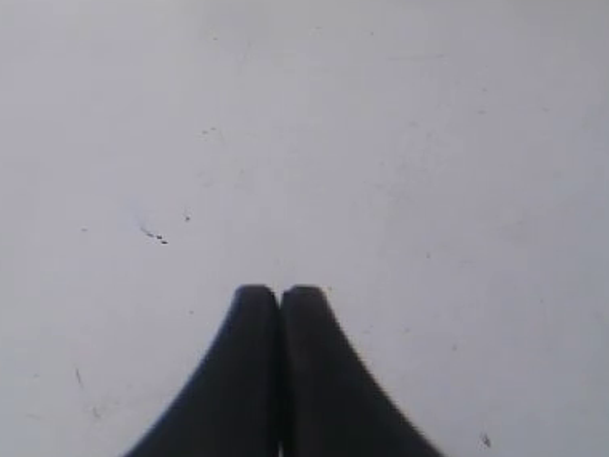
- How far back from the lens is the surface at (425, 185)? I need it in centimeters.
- 36.0 centimeters from the camera.
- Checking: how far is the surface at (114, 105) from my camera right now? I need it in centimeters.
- Close to 39.1 centimeters.
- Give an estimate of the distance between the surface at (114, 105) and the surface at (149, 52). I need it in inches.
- approx 2.0 inches
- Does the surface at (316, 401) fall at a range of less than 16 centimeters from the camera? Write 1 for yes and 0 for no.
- 1
